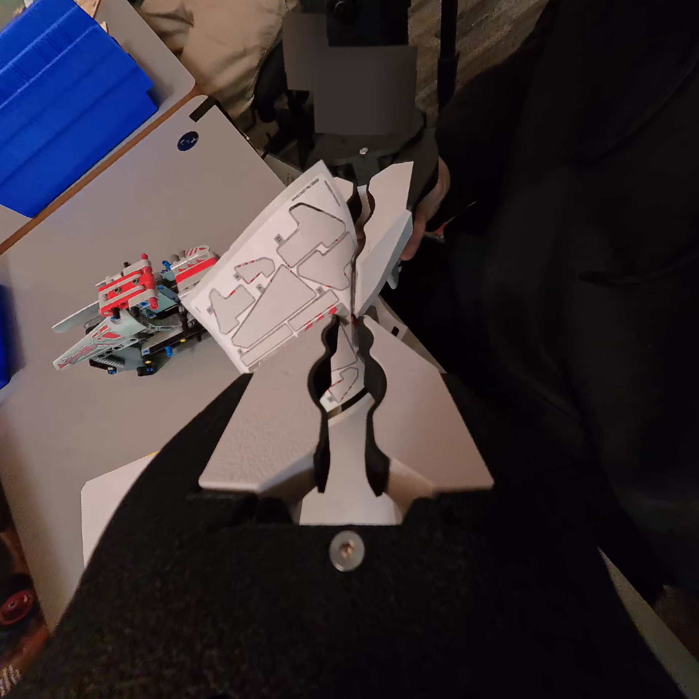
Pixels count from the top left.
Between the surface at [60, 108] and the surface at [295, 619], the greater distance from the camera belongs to the surface at [60, 108].
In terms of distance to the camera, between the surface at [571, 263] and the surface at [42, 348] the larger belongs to the surface at [42, 348].
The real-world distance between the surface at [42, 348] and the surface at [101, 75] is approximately 370 mm.
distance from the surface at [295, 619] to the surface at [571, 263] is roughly 226 mm
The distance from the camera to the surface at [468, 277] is 271 mm.
